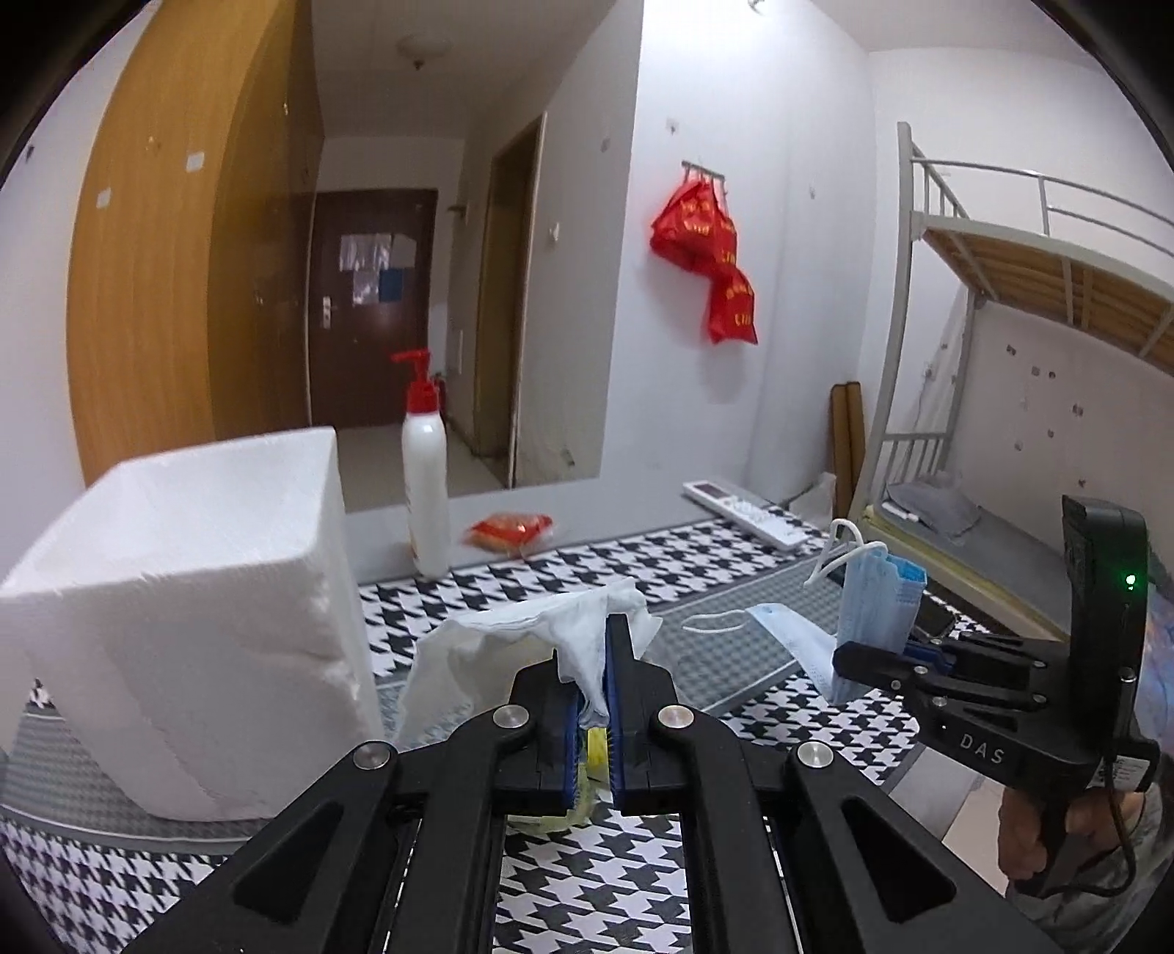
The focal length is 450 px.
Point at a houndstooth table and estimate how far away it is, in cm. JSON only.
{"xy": [587, 896], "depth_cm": 15.7}
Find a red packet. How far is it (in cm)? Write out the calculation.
Location: (513, 529)
Opposite edges: (466, 532), (542, 536)
Apparent size = sqrt((542 - 466)^2 + (536 - 532)^2) = 76 px
Physical size: about 8.0 cm
Depth = focal length * physical size / apparent size = 450 * 8.0 / 76 = 47.4 cm
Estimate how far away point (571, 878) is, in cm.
16.6
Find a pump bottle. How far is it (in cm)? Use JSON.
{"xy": [426, 485], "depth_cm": 35.6}
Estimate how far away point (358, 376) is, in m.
3.235
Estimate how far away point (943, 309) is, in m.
1.563
